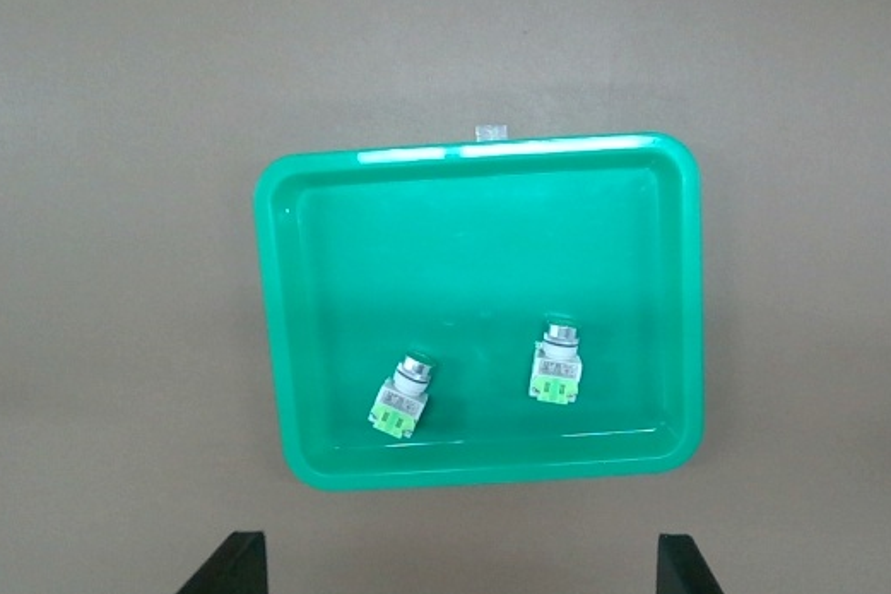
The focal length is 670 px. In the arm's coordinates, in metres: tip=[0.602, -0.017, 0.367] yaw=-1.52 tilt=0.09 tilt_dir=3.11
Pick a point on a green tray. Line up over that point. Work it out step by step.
Green tray: at (467, 255)
Going straight down, the gripper lands at: (497, 292)
Gap right in the image ≈ -0.023 m
Gap up in the image ≈ 0.030 m
Image right, in the arm's axes = (cos(yaw), sin(yaw)) = (cos(-1.52), sin(-1.52)) = (0.051, -0.999)
Image up, in the arm's axes = (-sin(yaw), cos(yaw)) = (0.999, 0.051)
Move = gap right × image right + gap up × image up = -0.023 × (0.051, -0.999) + 0.030 × (0.999, 0.051) = (0.029, 0.025) m
Target = tip + move = (0.602, -0.017) + (0.029, 0.025) = (0.631, 0.008) m
Length of the move = √(0.029² + 0.025²) = 0.038 m
Lined up before the move (within 0.02 m)? 0.038 ≥ 0.02, so no
